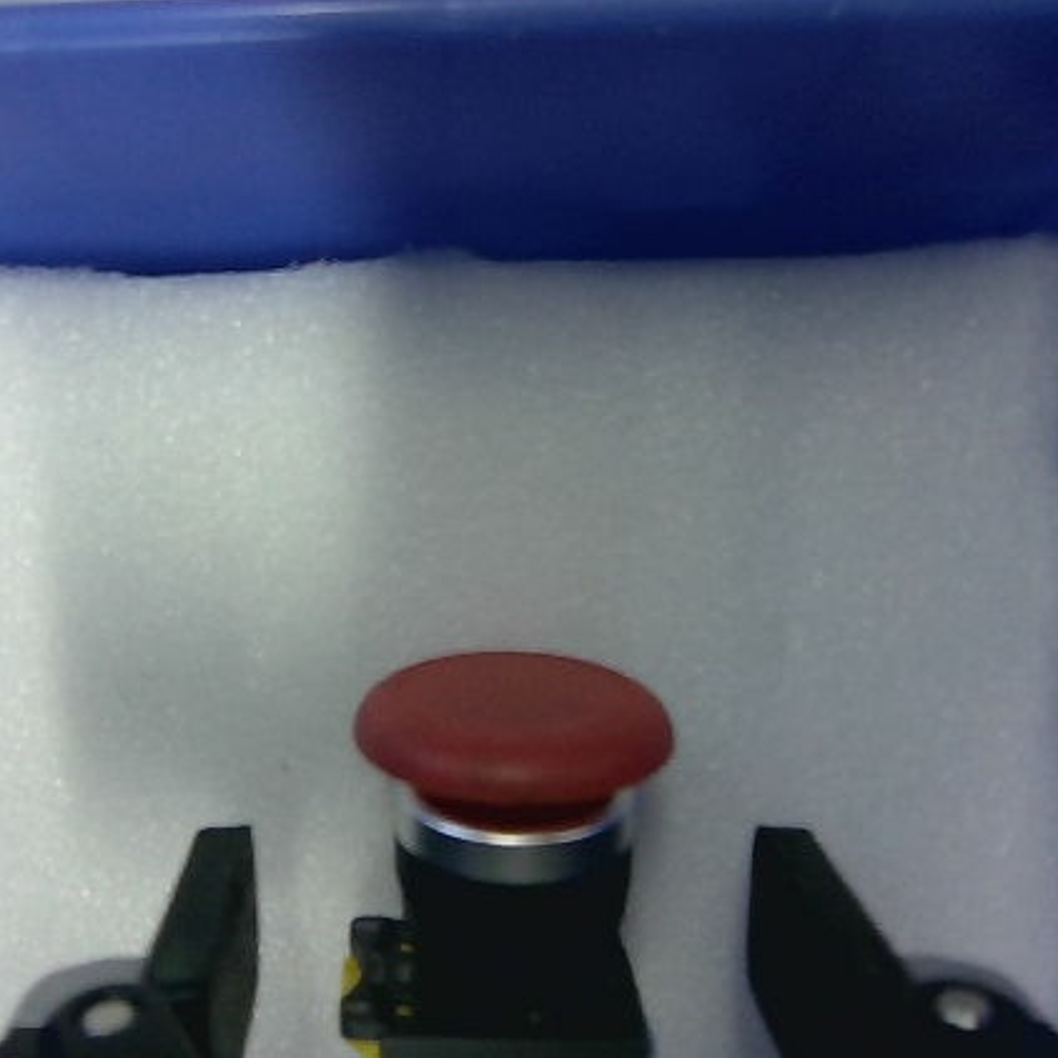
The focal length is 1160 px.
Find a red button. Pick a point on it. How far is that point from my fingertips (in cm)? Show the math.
Where the fingertips would meet: at (518, 878), depth ≈ 16.0 cm
Red button: at (502, 738), depth ≈ 13.1 cm
Ahead = object depth - fingertip depth = 13.1 - 16.0 = -2.9 cm
Right of the fingertips ≈ -0.4 cm
Down from the fingertips ≈ -2.6 cm
Straight-line distance = √(ahead² + right² + down²) = √((-2.9)² + (-0.4)² + (-2.6)²) = 3.9 cm
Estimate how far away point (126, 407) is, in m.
0.157
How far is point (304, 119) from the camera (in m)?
0.132
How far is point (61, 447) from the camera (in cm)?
15.8
